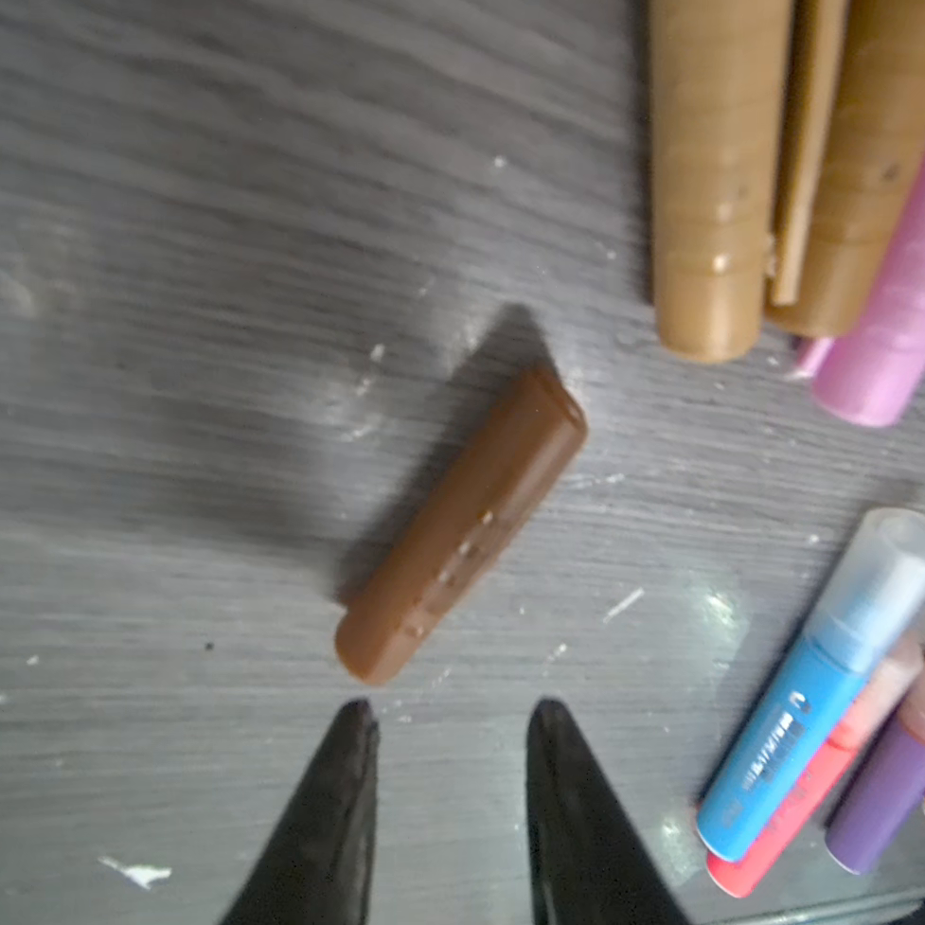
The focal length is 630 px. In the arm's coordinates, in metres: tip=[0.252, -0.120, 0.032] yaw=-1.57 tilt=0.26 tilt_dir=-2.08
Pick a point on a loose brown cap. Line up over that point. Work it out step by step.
Loose brown cap: pixel (458, 533)
Spot straight below the gripper: (420, 653)
Error right in the picture ≈ 0.006 m
Error up in the picture ≈ 0.025 m
Picture right, in the arm's axes = (cos(yaw), sin(yaw)) = (cos(-1.57), sin(-1.57)) = (0.001, -1.000)
Picture up, in the arm's axes = (-sin(yaw), cos(yaw)) = (1.000, 0.001)
Move = error right × picture right + error up × picture up = 0.006 × (0.001, -1.000) + 0.025 × (1.000, 0.001) = (0.025, -0.006) m
New position = tip + move = (0.252, -0.120) + (0.025, -0.006) = (0.277, -0.126) m
Length of the move = √(0.025² + (-0.006)²) = 0.026 m
Lined up before the move (within 0.02 m)? 0.026 ≥ 0.02, so no
